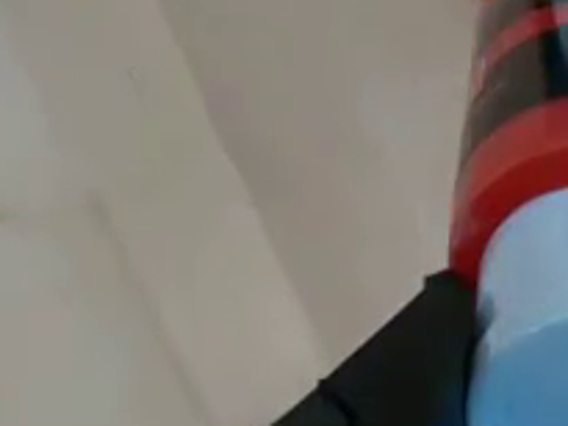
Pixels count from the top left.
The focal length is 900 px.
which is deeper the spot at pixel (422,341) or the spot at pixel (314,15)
The spot at pixel (314,15)
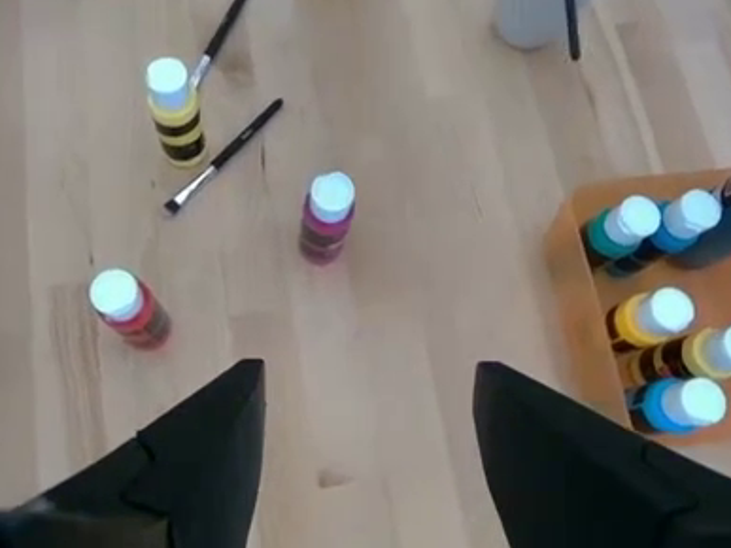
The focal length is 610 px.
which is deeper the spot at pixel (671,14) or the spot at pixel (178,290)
The spot at pixel (671,14)
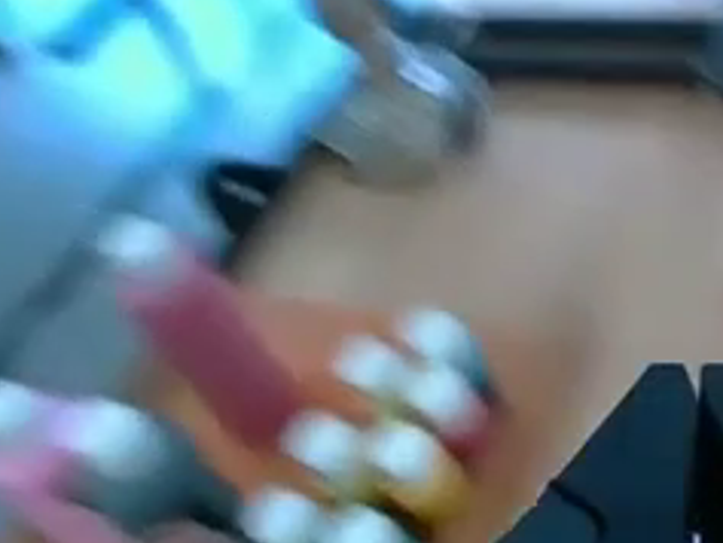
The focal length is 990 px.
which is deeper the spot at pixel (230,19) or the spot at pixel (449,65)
The spot at pixel (230,19)
